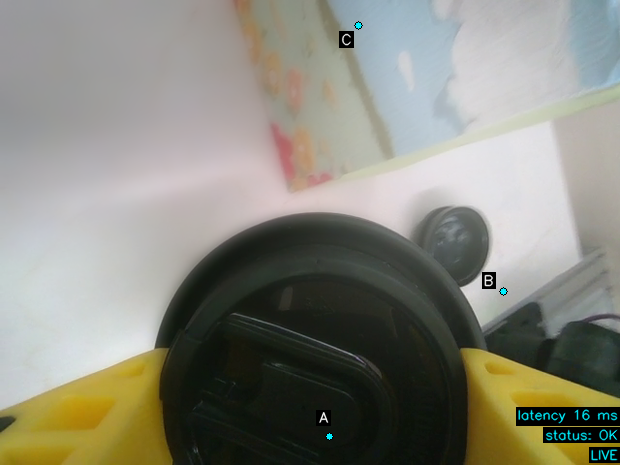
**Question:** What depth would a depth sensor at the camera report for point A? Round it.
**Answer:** 8 cm

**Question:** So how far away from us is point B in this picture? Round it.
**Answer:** 50 cm

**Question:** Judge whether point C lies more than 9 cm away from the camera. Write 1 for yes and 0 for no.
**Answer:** 1

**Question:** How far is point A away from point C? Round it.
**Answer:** 21 cm

